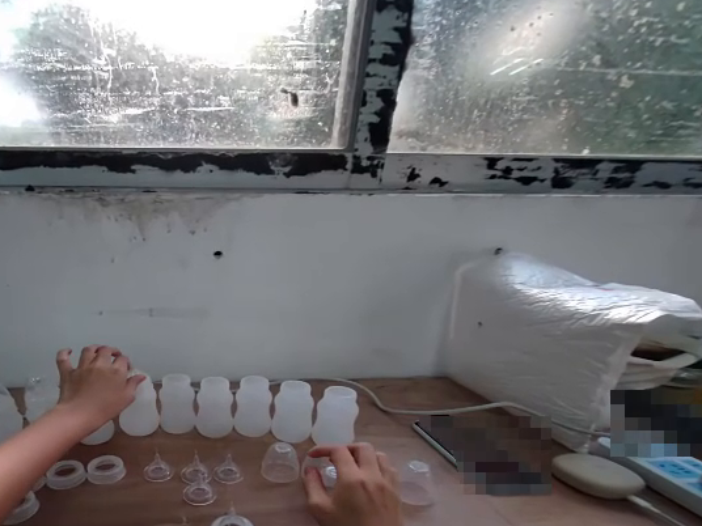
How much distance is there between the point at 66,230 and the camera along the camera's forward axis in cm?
54.4

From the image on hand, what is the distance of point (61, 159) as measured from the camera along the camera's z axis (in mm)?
561

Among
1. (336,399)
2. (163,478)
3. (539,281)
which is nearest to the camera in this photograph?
(163,478)

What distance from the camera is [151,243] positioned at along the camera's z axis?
599mm

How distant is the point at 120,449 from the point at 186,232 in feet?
1.38

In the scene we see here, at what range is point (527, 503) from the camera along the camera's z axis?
46.3 cm

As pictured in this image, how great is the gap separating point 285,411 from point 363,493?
0.21 meters

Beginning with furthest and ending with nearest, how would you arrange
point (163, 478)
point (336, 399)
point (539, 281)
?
point (539, 281)
point (336, 399)
point (163, 478)

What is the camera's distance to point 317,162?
71.9 cm

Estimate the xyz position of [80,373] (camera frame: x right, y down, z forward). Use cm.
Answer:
(-26.4, 14.1, 34.7)

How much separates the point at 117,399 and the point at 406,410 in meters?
0.46

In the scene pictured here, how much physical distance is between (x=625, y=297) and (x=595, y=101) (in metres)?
0.50

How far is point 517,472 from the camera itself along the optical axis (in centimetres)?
51.3

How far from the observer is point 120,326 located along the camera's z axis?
1.973 feet

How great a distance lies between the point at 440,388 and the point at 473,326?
162 millimetres

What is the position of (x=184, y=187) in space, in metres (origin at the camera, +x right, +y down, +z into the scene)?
(-0.249, -0.157, 0.640)

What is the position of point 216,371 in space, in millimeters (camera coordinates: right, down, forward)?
(-225, 249, 687)

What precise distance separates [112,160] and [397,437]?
657 millimetres

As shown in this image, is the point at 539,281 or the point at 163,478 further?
the point at 539,281

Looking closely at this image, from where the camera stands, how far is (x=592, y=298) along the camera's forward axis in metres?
0.63

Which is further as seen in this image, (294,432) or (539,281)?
(539,281)

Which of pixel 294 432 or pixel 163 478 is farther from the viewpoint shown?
pixel 294 432

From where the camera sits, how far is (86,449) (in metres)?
0.39
